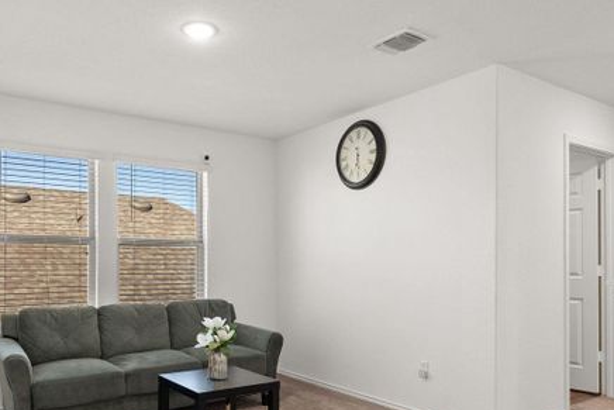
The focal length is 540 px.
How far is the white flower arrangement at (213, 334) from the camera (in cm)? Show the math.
Edge pixels: (196, 334), (236, 334)
Real size ≈ 26.3 cm
Size in pixels = 236 - 196 = 40 px
Depth = focal length × real size / size in pixels = 540 × 26.3 / 40 = 355.1 cm
